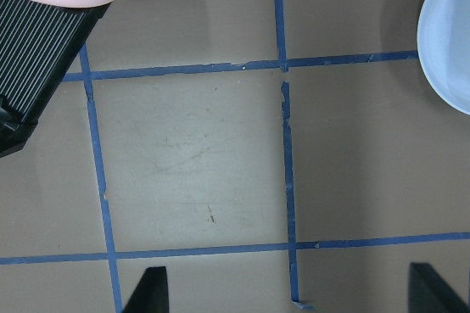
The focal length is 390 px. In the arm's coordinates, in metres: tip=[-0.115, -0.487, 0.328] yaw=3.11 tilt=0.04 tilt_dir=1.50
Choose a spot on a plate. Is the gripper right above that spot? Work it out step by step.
Plate: pixel (449, 25)
Where the gripper would land: (266, 138)
Gap right in the image ≈ 0.219 m
Gap up in the image ≈ 0.133 m
Image right, in the arm's axes = (cos(yaw), sin(yaw)) = (cos(3.11), sin(3.11)) = (-1.000, 0.032)
Image up, in the arm's axes = (-sin(yaw), cos(yaw)) = (-0.032, -1.000)
Move = gap right * image right + gap up * image up = 0.219 * (-1.000, 0.032) + 0.133 * (-0.032, -1.000) = (-0.223, -0.126) m
New position = tip + move = (-0.115, -0.487) + (-0.223, -0.126) = (-0.338, -0.613) m
Distance to move = sqrt((-0.223)^2 + (-0.126)^2) = 0.256 m
Lined up (within 0.02 m)? 0.256 >= 0.02, so no
